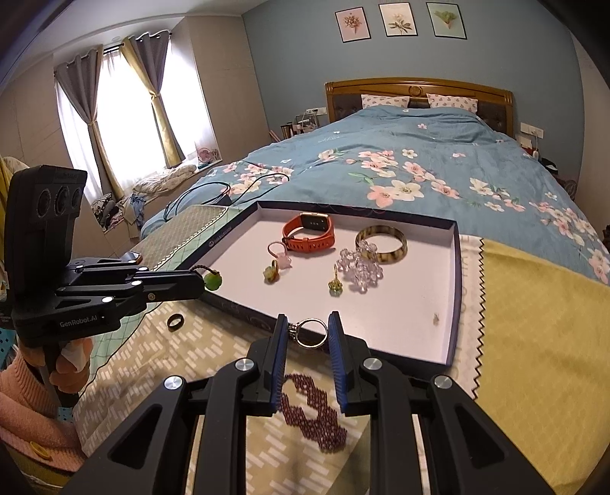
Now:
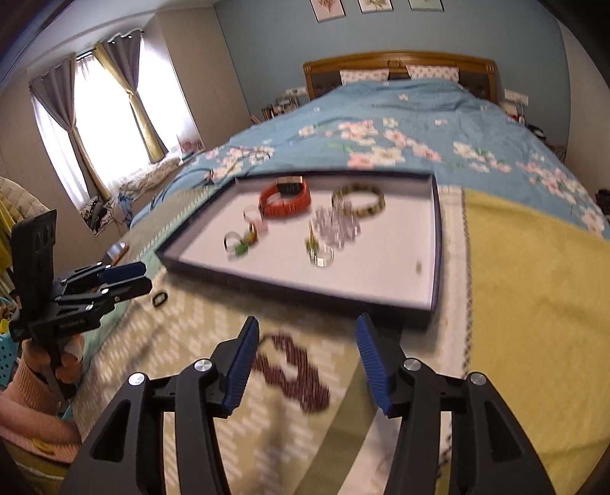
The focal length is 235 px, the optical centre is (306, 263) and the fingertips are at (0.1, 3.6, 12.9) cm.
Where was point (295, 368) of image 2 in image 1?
[315, 409]
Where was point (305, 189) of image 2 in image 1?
[330, 227]
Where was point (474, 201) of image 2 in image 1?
[491, 251]
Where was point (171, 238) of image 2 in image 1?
[190, 260]
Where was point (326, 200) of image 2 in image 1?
[350, 239]
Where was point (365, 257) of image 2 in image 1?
[387, 304]
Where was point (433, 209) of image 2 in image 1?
[453, 259]
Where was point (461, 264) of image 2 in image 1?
[475, 316]
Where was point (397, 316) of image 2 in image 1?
[412, 367]
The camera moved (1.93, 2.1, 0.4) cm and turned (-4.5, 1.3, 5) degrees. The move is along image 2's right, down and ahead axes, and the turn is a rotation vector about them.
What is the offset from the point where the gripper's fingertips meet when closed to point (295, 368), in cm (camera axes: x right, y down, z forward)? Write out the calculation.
Same point in image 1: (315, 409)
Lens distortion: too large to triangulate
Depth ≈ 15.0 cm
Right of the camera ≈ -0.8 cm
Down from the camera ≈ 7.2 cm
From the fingertips = (right, down, depth) - fingertips = (-0.8, 7.2, 15.0) - (0.1, 3.6, 12.9) = (-0.9, 3.6, 2.1) cm
If I closed now, would that point be between the fingertips? no
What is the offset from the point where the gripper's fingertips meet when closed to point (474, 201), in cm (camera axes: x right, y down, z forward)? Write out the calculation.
Same point in image 1: (491, 251)
Lens distortion: too large to triangulate
Depth ≈ 21.3 cm
Right of the camera ≈ 19.4 cm
Down from the camera ≈ -7.1 cm
From the fingertips = (right, down, depth) - fingertips = (19.4, -7.1, 21.3) - (0.1, 3.6, 12.9) = (19.3, -10.7, 8.4) cm
If I closed now, would that point be between the fingertips? no
